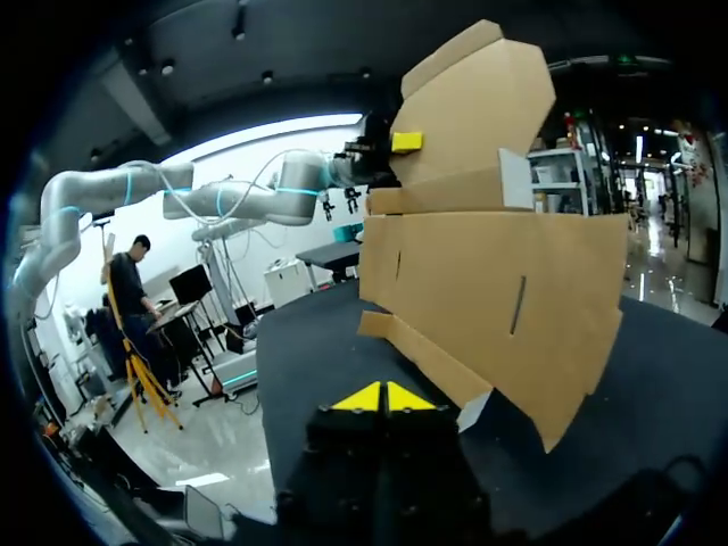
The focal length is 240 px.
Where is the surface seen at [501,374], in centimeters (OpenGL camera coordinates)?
(9.8, -6.7, -16.8)

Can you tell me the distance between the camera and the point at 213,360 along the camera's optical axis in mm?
1436

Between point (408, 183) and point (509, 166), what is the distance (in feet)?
0.54

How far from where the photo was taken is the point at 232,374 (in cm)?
140.8

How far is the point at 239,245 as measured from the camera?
2655mm

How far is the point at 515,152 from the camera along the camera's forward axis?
0.14 meters

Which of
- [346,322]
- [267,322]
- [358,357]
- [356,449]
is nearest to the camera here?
[356,449]

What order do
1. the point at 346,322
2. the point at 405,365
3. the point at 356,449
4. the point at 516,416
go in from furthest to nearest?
the point at 346,322, the point at 405,365, the point at 516,416, the point at 356,449

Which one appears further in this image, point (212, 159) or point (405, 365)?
point (212, 159)

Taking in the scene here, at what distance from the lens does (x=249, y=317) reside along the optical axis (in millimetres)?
1950

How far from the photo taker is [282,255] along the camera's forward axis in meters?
2.94

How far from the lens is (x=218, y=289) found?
60.55 inches

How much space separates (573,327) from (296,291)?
288.2 centimetres

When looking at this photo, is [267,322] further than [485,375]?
Yes

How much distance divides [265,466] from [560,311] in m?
1.40

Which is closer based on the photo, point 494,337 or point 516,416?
point 494,337

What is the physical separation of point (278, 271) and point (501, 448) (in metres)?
2.84

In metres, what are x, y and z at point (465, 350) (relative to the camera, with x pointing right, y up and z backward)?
(0.081, -0.056, -0.210)

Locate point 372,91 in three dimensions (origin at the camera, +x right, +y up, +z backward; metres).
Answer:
(-0.123, 3.212, -2.818)

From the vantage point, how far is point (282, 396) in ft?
1.06

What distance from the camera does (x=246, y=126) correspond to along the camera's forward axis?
2019mm

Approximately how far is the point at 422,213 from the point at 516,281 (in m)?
0.16

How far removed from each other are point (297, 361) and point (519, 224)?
1.347ft
